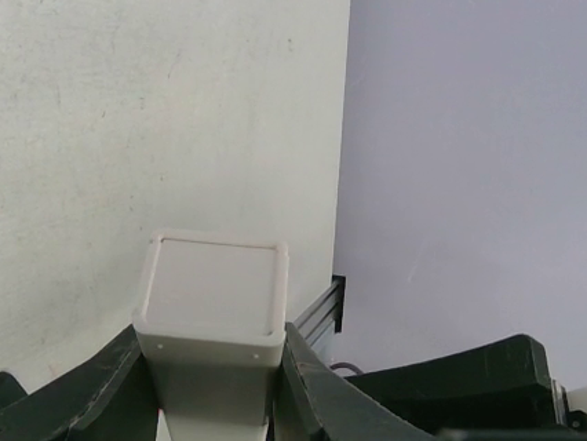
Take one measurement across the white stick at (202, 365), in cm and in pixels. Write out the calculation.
Physical size ≈ 2.6 cm
Edge pixels: (147, 359), (273, 373)
Size in the image = √((273 − 147)² + (373 − 359)²) = 127 px
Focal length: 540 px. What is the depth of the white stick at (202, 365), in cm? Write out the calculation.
Depth = focal length × physical size / size in the image = 540 × 2.6 / 127 = 11.1 cm
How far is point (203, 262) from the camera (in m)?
0.112
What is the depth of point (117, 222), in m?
0.344
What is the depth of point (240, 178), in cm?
48.0
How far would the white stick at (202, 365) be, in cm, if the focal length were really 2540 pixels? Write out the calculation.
Depth = focal length × physical size / size in the image = 2540 × 2.6 / 127 = 52.0 cm
